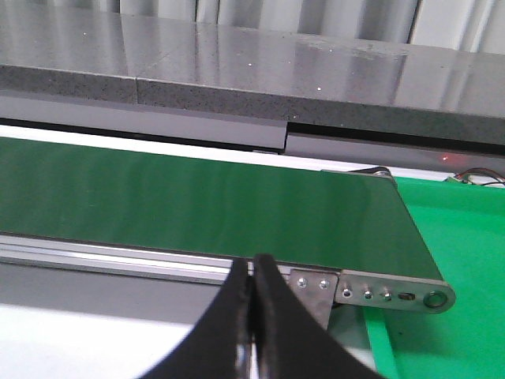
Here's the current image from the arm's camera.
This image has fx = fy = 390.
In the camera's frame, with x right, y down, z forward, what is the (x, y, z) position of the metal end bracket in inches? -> (3.6, 3.1, 10.7)
